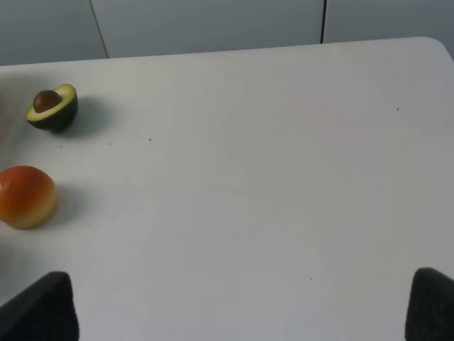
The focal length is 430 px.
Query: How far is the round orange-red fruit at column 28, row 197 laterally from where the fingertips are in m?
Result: Something like 0.190 meters to the left.
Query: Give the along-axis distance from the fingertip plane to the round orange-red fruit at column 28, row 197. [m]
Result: Around 0.291 meters forward.
